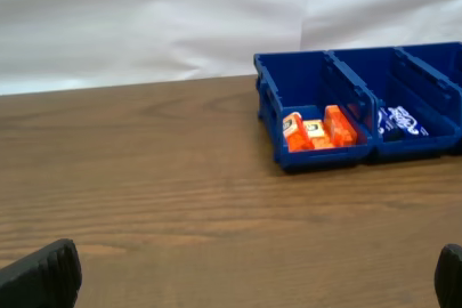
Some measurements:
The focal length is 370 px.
The distance from the fingertips to the blue box at (438,79) is 39.0cm.
